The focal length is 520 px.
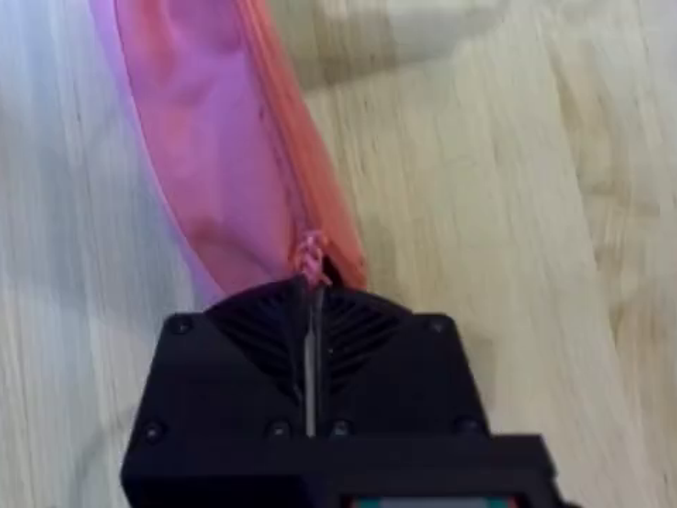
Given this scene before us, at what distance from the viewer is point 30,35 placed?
0.27 m

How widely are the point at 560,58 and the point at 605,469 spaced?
23.6 cm

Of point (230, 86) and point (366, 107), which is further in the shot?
point (366, 107)

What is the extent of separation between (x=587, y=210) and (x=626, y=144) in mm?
49

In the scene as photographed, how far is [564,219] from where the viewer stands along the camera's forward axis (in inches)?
12.02

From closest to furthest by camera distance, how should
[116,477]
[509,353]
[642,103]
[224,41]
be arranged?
[224,41] → [116,477] → [509,353] → [642,103]

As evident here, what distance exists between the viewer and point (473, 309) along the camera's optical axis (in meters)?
0.29

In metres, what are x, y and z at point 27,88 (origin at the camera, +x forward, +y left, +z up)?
(0.270, 0.170, 0.091)

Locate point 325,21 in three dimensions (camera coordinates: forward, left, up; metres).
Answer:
(0.298, 0.008, 0.135)

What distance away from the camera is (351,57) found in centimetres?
29.8

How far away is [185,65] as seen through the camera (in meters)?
0.22

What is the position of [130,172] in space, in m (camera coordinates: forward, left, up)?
(0.274, 0.113, 0.044)

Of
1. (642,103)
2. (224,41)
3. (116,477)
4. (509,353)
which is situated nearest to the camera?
(224,41)

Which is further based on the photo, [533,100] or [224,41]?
[533,100]

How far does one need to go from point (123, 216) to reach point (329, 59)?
14.6 centimetres

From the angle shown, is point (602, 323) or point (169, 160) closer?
point (169, 160)

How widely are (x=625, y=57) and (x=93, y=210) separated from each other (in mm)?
324

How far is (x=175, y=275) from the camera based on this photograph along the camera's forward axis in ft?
0.89

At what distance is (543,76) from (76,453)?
1.093 ft

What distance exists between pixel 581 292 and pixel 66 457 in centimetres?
29.1

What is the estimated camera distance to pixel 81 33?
0.911ft

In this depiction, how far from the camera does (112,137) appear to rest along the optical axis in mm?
274

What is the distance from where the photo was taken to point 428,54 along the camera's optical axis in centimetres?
30.4
